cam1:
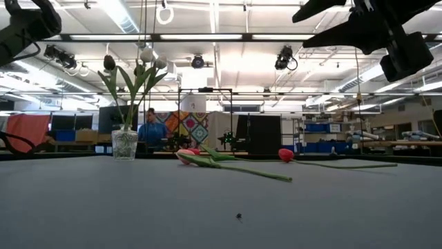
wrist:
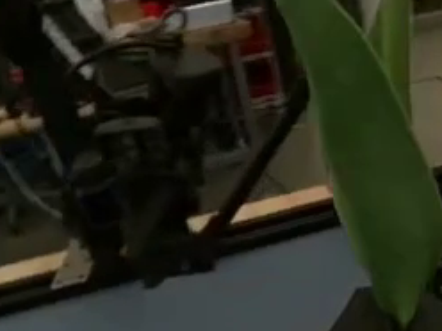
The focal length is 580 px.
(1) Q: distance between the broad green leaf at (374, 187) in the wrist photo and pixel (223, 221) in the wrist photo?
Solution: 30.7 in
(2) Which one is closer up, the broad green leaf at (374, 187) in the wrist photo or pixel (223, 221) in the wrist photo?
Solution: the broad green leaf at (374, 187) in the wrist photo
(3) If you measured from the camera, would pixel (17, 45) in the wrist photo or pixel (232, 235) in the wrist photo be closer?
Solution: pixel (17, 45) in the wrist photo
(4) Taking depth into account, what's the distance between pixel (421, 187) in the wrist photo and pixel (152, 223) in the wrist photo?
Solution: 17.2 in
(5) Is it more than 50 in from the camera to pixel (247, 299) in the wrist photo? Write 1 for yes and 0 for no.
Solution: 0
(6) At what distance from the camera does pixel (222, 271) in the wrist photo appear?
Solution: 33.1 in
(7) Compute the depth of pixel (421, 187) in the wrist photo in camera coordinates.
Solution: 3.6 in
